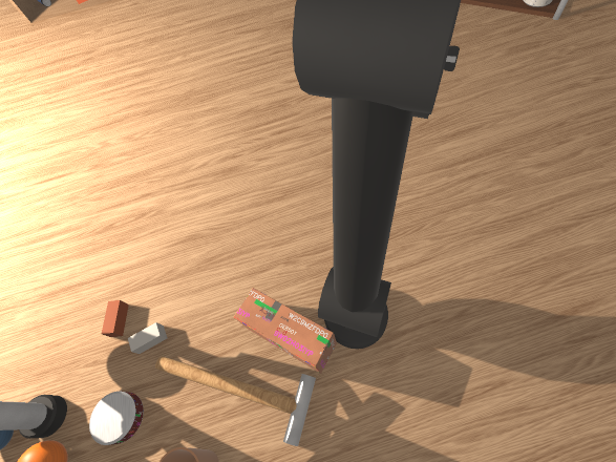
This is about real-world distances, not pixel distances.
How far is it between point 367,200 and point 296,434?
454mm

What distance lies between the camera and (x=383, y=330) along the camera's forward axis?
2.123ft

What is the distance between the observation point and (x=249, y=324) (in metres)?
0.618

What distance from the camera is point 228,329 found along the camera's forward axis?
720 mm

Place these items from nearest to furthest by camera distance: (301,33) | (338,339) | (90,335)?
(301,33) < (338,339) < (90,335)

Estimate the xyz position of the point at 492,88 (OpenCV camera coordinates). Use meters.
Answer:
(0.504, -0.387, 0.933)

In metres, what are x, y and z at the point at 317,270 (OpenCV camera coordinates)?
(0.021, 0.085, 0.754)

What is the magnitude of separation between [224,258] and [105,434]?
1.238 ft

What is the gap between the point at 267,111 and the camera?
1.002 m

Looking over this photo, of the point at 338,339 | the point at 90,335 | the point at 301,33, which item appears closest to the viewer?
the point at 301,33

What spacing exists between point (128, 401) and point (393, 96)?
68.8 centimetres

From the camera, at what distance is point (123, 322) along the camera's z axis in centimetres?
74.9

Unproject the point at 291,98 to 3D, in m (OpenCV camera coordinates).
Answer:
(-0.049, -0.389, 1.016)

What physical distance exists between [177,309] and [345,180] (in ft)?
1.851

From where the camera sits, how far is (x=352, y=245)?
16.39 inches

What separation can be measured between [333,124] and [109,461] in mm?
709

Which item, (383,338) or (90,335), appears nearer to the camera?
(383,338)

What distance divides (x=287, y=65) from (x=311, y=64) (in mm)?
933

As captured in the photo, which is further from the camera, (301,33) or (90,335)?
(90,335)

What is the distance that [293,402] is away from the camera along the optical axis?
61.9cm

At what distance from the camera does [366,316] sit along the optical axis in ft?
1.798

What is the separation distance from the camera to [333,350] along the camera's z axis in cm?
67.1
